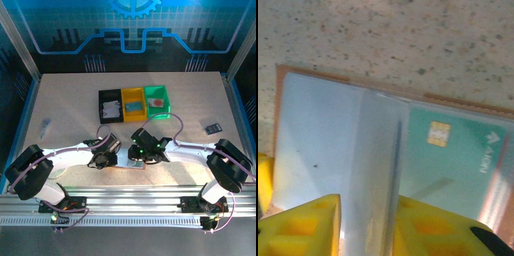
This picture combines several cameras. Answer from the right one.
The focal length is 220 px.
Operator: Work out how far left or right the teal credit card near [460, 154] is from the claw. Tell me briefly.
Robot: Just about 0.045 m right.
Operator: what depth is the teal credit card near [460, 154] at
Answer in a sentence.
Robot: The camera is 0.101 m from the teal credit card near [460, 154].
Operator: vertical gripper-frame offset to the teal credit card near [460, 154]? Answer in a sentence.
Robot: That's 0.015 m up, gripper frame.
